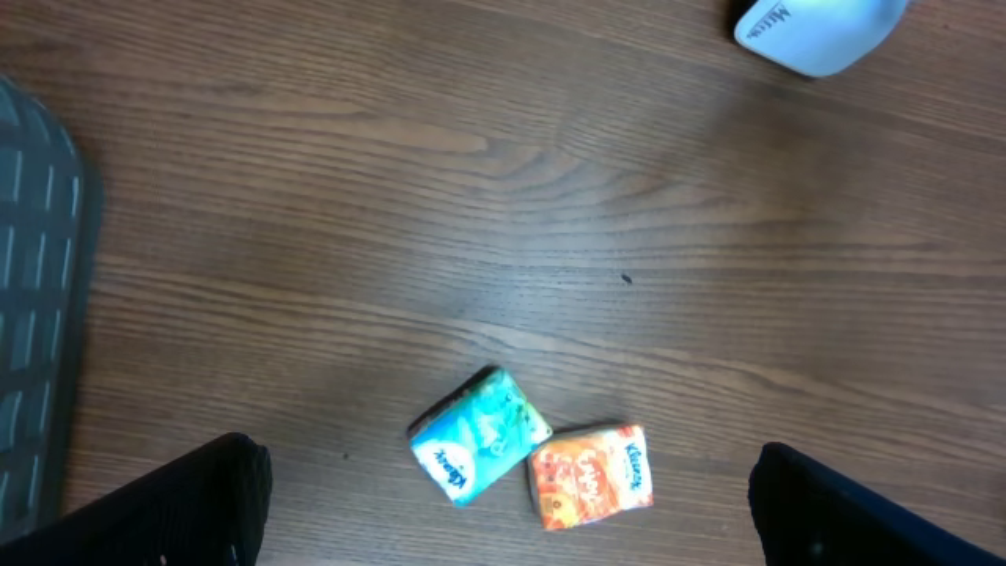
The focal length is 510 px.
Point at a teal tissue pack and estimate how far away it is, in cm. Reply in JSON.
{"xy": [480, 434], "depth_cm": 31.0}
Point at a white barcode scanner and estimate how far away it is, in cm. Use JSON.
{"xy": [811, 33], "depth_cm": 34.3}
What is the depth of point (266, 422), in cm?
31.5
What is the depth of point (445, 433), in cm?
30.8
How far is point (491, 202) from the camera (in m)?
0.342
